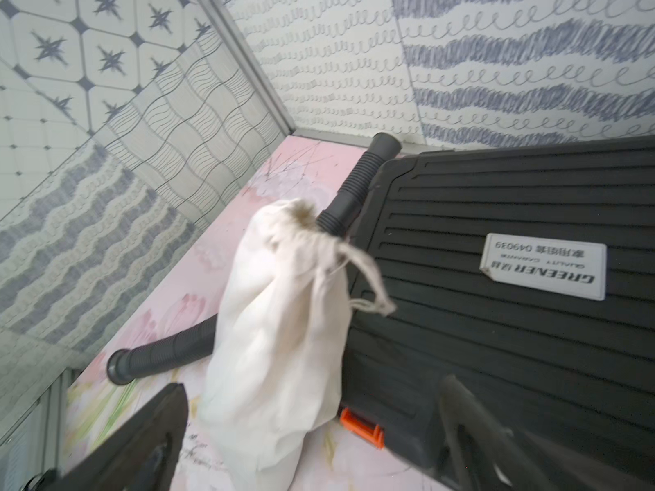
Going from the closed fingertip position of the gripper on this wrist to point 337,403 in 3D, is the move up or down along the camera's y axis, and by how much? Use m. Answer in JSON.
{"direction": "down", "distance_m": 0.062}

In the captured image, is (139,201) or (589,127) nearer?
(589,127)

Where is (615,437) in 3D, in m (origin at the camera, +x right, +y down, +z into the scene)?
(0.149, 0.093, 0.155)

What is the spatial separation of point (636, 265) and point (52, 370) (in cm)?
89.6

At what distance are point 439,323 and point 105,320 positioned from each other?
0.699 m

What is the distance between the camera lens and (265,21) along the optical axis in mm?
481

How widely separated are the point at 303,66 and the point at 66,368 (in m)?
0.774

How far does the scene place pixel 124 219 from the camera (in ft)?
1.797

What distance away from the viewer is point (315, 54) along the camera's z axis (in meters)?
0.465

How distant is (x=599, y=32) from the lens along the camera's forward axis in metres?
0.238

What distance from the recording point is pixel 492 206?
25.3 centimetres

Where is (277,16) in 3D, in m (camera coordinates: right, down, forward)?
(-0.085, -0.362, 0.454)

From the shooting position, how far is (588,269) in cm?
19.7

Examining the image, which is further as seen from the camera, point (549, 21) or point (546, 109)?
point (546, 109)

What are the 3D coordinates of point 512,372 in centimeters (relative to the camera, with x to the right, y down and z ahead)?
(11.8, 7.6, 18.5)

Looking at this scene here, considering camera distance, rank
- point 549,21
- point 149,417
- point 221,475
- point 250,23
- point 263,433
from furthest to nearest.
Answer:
point 250,23 > point 221,475 > point 549,21 > point 263,433 > point 149,417

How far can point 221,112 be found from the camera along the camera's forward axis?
60.9 centimetres

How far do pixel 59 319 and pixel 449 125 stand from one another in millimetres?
792

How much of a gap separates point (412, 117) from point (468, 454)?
437mm

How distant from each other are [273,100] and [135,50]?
0.931ft

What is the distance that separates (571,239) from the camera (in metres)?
0.211

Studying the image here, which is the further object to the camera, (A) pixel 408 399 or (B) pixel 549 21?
(B) pixel 549 21

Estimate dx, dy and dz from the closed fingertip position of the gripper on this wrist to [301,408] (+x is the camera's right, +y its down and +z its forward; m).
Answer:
(-0.012, 0.052, 0.087)

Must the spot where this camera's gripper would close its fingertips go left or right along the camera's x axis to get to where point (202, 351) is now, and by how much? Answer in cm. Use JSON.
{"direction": "left", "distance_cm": 17.3}

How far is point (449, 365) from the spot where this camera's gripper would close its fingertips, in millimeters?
143

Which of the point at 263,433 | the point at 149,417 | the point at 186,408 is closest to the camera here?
the point at 149,417

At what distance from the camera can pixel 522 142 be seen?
35.6cm
